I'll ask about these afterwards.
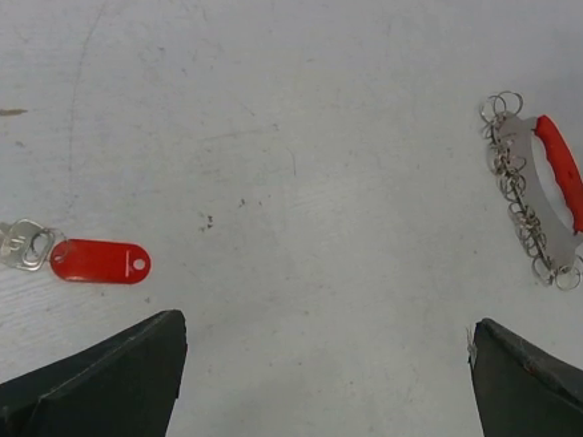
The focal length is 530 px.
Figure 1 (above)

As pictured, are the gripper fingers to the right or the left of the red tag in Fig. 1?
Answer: right
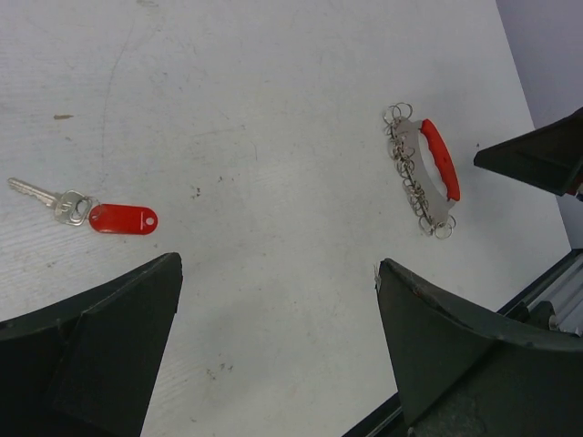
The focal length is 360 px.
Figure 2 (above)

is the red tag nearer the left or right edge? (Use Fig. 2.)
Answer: left
